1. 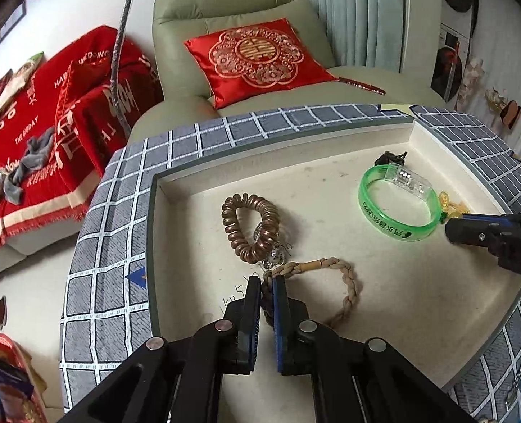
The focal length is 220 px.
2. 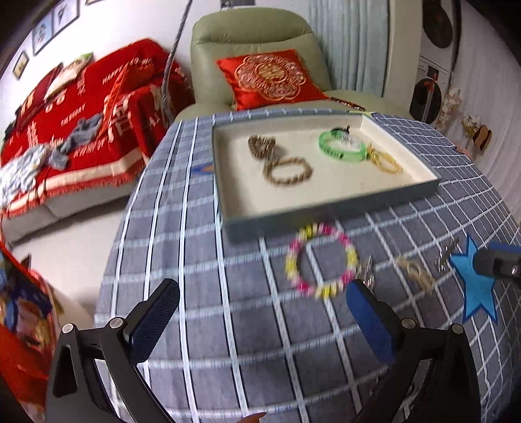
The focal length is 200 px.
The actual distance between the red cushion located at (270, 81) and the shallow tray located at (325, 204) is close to 78.8 cm.
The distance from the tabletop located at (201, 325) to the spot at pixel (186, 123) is 41.8 cm.
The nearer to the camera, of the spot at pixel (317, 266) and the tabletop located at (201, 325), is the tabletop located at (201, 325).
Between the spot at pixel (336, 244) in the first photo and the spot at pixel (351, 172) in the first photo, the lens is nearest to the spot at pixel (336, 244) in the first photo.
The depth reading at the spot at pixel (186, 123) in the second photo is 39.3 cm.
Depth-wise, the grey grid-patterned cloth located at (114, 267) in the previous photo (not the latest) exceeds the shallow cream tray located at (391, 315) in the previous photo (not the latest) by 4.9 cm.
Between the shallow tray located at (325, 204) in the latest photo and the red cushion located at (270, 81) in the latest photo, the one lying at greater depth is the red cushion.
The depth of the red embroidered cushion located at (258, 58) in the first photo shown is 58.9 cm.
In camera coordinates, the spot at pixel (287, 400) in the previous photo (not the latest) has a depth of 8.6 cm.
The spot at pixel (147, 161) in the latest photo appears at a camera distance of 70.1 cm.
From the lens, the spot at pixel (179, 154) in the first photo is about 25.4 cm away.
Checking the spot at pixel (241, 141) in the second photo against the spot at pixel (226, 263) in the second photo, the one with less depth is the spot at pixel (226, 263) in the second photo.
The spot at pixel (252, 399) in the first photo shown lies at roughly 8.8 cm from the camera.
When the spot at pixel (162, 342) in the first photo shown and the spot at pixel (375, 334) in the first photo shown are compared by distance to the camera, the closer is the spot at pixel (162, 342) in the first photo shown.
